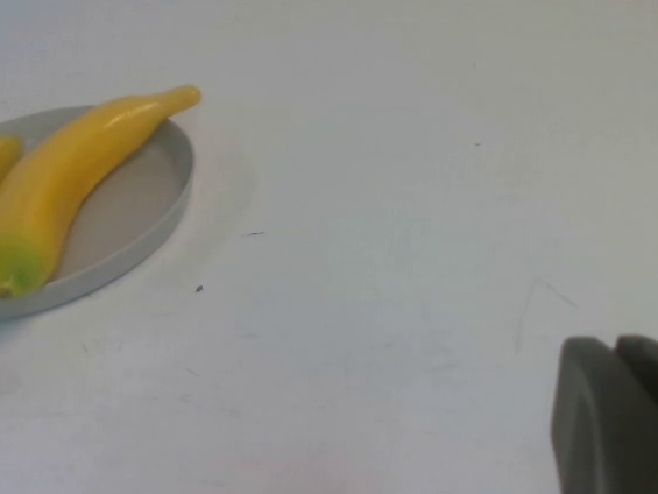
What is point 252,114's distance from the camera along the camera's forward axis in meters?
0.437

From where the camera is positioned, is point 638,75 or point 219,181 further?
point 638,75

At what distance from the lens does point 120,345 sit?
0.985ft

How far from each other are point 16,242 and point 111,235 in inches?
2.26

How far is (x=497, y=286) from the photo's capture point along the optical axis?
308mm

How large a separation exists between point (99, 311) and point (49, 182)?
0.069 m

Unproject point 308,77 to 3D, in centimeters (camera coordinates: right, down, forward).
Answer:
(-1.4, -11.3, 46.9)

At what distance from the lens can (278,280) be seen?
0.323 meters

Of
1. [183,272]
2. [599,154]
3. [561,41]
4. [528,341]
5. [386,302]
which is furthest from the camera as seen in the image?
[561,41]

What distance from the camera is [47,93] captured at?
48.1 cm

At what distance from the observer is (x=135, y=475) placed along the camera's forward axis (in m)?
0.252

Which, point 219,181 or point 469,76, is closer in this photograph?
point 219,181

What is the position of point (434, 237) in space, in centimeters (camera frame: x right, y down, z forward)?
(5.1, -0.5, 33.6)

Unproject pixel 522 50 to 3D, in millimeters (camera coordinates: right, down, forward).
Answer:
(130, -132, 472)

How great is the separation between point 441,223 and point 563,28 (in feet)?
0.757

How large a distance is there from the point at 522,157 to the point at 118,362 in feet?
0.760

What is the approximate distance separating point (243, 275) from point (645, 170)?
212mm

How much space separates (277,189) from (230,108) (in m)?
0.097

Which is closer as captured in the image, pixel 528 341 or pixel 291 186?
pixel 528 341

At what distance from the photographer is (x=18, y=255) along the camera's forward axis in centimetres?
30.0

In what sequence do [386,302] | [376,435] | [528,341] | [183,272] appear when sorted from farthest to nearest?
1. [183,272]
2. [386,302]
3. [528,341]
4. [376,435]

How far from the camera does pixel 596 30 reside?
485 millimetres

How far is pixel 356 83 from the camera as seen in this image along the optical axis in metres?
0.458
